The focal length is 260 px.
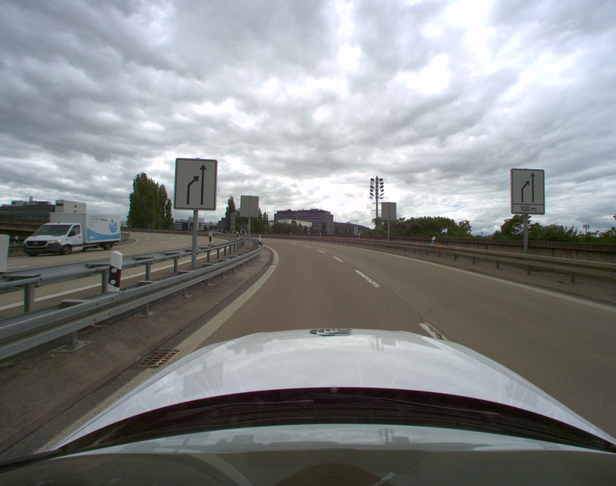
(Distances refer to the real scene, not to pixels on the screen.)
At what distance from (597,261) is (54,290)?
45.2ft

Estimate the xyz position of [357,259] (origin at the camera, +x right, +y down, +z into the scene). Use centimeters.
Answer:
(271, 88, 1373)

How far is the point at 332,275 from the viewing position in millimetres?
9028

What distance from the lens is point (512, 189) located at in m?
8.45

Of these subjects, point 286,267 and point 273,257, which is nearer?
point 286,267

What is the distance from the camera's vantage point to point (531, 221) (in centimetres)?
4518

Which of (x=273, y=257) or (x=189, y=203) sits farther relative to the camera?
(x=273, y=257)

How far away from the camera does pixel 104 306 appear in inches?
145

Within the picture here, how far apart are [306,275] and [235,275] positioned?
96.1 inches

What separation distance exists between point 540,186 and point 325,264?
29.1 ft

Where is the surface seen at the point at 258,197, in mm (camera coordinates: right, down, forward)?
(-3502, -3233, 18901)

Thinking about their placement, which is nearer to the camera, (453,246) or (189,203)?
(189,203)

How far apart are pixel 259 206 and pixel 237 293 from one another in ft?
42.1

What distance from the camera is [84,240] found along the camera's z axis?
2022 centimetres

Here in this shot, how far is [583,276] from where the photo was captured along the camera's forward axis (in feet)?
22.4

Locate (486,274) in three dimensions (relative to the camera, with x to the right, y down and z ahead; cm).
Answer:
(586, 102, 811)

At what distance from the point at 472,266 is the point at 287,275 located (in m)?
6.94

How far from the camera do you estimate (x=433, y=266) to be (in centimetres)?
1007

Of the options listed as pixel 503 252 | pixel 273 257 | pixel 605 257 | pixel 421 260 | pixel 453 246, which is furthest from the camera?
pixel 273 257

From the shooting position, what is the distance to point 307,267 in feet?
37.3

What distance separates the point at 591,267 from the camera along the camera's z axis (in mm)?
5564

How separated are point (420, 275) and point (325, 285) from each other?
11.0 ft

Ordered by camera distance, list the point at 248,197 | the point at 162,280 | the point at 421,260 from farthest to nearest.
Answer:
the point at 248,197
the point at 421,260
the point at 162,280
